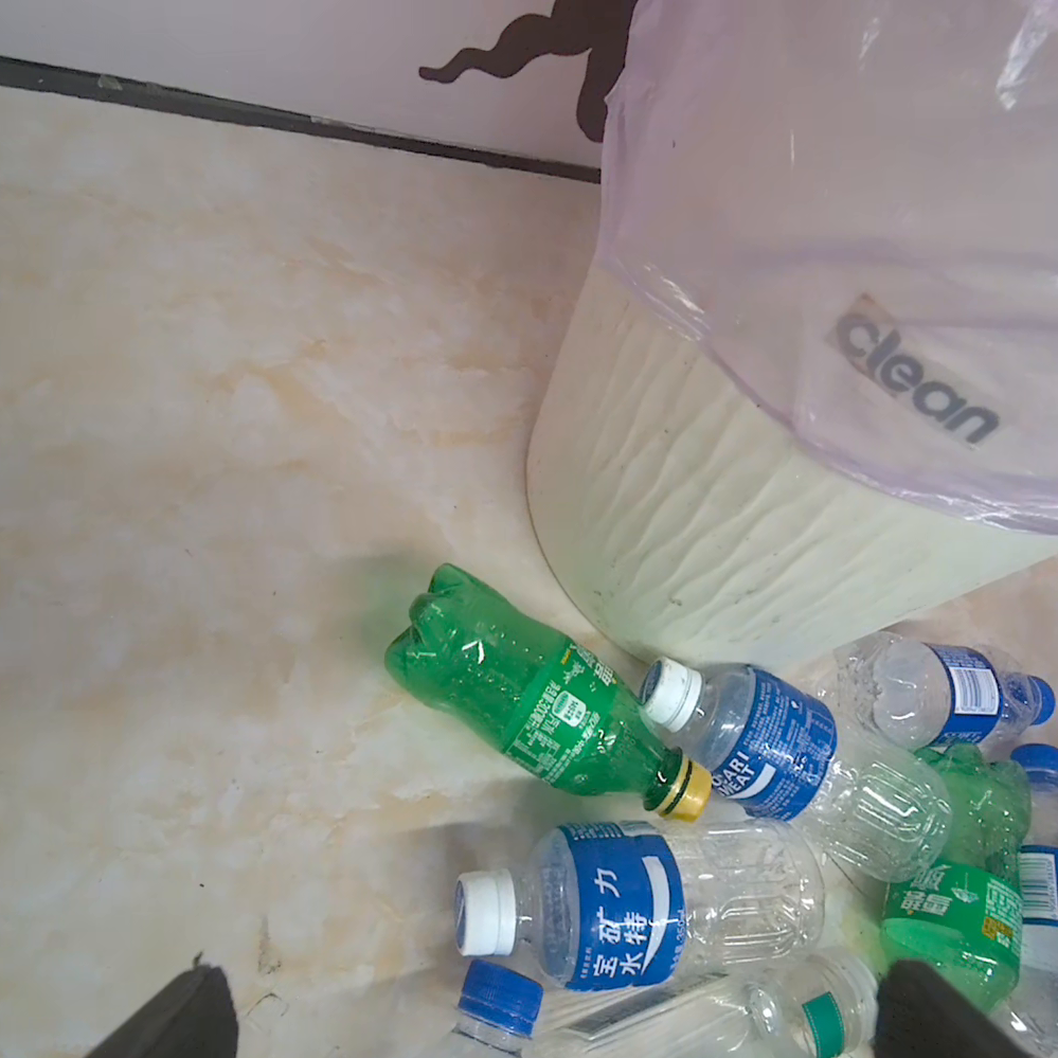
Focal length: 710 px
If the image were cropped to keep only x >= width / 2, would the yellow cap seen at (688, 796) be cut out?
Answer: no
If the green bottle seen at (477, 659) is handed over to where the yellow cap seen at (688, 796) sits, which way does it travel in the image, right or left?
Answer: right
